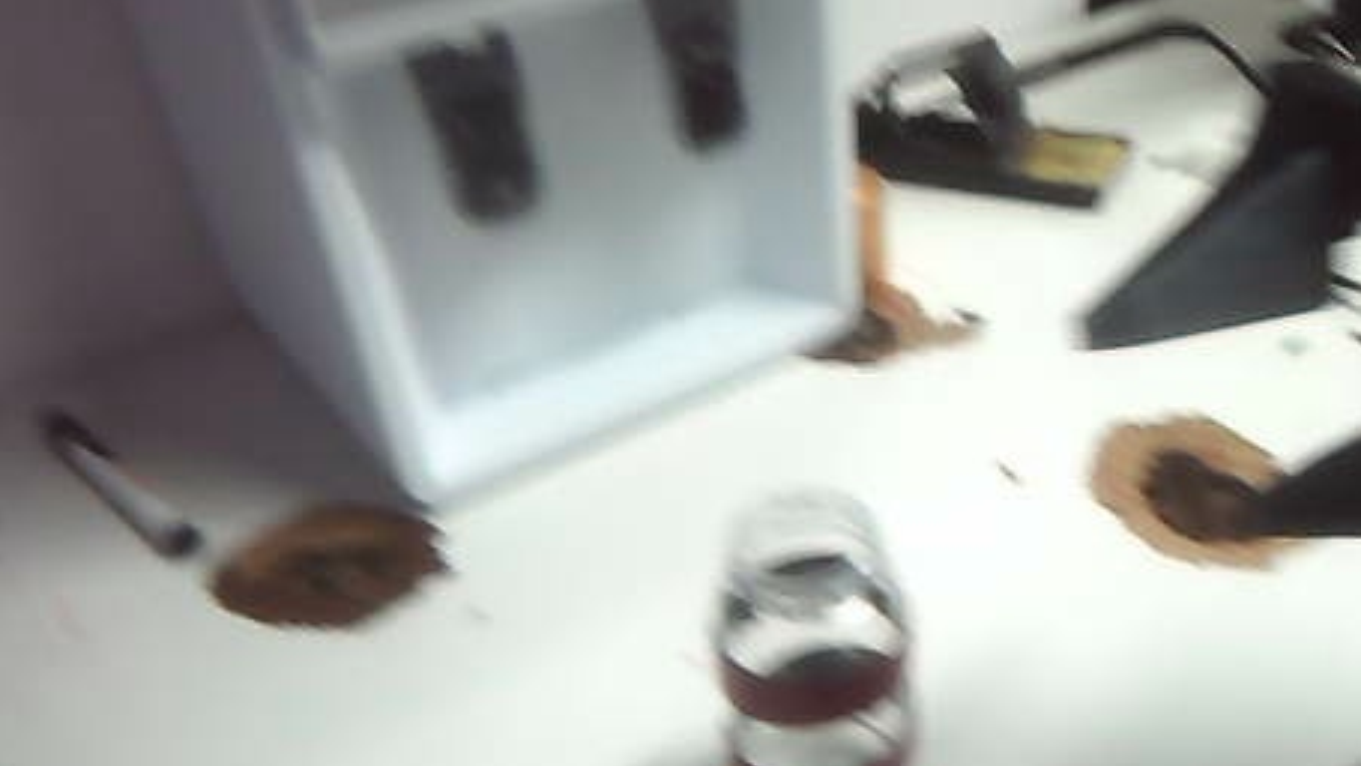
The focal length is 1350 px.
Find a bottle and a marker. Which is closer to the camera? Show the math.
Bottle: pixel (809, 638), depth ≈ 40.4 cm
Marker: pixel (151, 519), depth ≈ 63.6 cm
Compare the depths: 40.4 < 63.6
Answer: bottle
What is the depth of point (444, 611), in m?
0.59
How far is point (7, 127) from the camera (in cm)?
68.7
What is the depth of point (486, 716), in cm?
53.8
